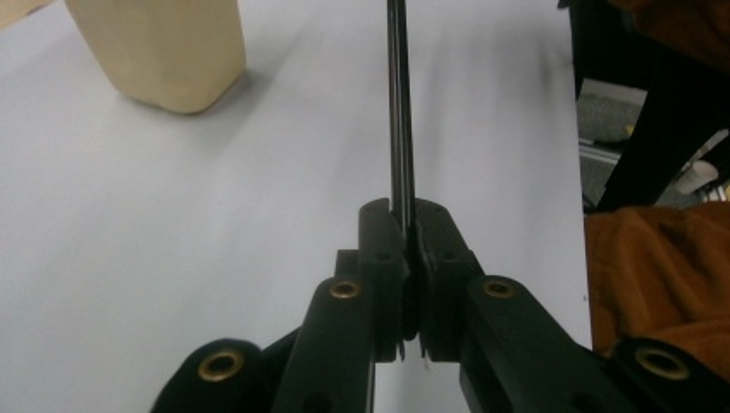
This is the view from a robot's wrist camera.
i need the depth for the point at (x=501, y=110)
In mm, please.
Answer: 321 mm.
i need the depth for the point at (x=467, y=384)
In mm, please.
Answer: 72 mm.
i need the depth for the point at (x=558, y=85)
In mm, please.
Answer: 352 mm.
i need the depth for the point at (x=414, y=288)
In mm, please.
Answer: 84 mm.
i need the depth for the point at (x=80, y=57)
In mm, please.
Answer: 308 mm.
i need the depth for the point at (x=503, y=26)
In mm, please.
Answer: 407 mm.
